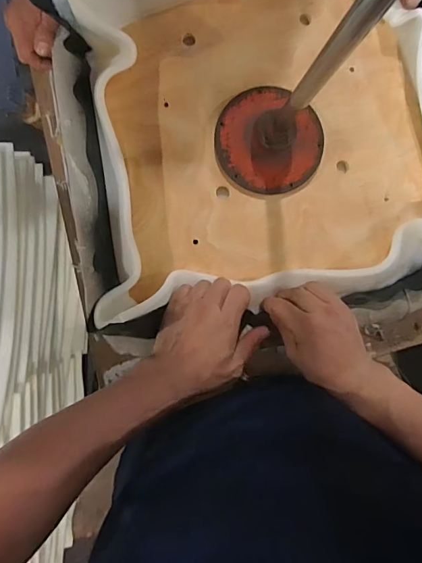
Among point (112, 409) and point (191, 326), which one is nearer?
point (112, 409)

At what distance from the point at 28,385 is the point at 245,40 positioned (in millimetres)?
895

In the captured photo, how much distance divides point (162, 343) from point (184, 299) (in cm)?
5.6

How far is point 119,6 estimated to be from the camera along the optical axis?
462mm

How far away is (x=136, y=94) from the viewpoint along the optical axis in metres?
0.50

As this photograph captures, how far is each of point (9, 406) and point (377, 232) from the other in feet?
2.69

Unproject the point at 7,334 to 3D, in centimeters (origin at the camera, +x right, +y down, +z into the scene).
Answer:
(-43.5, 10.6, 90.4)

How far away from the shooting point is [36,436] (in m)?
0.39

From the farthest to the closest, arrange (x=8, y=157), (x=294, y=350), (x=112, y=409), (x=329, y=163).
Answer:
1. (x=8, y=157)
2. (x=329, y=163)
3. (x=294, y=350)
4. (x=112, y=409)

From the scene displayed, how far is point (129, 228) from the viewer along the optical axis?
0.50 meters

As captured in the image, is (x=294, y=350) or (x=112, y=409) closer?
(x=112, y=409)

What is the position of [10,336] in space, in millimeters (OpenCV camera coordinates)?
(-434, 112, 915)

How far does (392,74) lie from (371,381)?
41.9cm

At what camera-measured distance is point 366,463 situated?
378 mm

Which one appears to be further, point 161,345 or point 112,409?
point 161,345

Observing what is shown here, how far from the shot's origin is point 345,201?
20.89 inches

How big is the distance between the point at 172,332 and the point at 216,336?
0.166ft

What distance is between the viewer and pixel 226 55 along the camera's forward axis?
19.89 inches

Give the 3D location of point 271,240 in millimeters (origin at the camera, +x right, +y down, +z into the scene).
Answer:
(81, -56, 530)

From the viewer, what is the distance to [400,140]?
528 mm

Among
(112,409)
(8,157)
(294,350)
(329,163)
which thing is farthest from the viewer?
(8,157)

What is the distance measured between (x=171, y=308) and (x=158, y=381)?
8.4 centimetres

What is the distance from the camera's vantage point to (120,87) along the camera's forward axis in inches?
19.62
